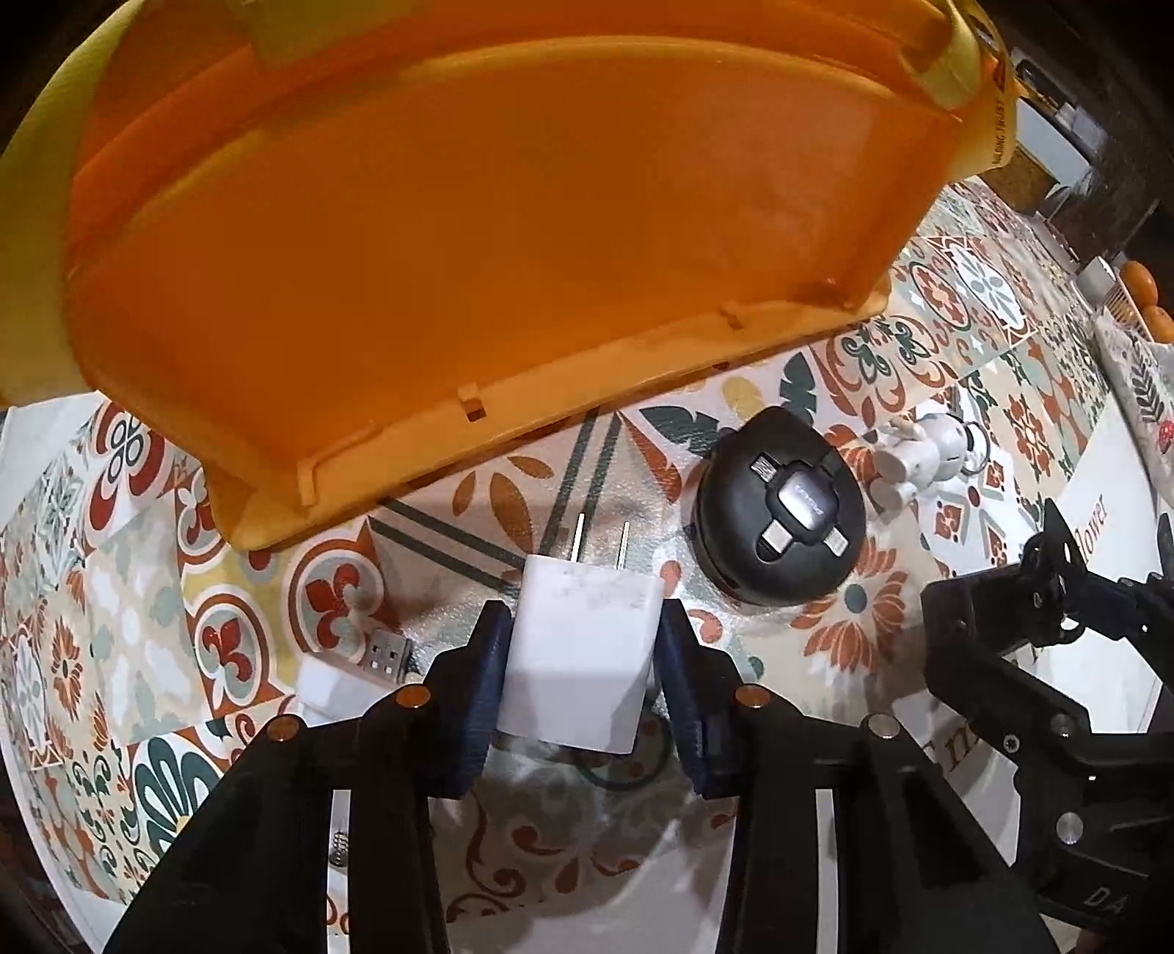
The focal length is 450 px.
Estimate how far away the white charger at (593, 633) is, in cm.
10.9
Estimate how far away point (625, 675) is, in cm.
10.2
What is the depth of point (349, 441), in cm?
12.1
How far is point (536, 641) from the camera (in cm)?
10.3
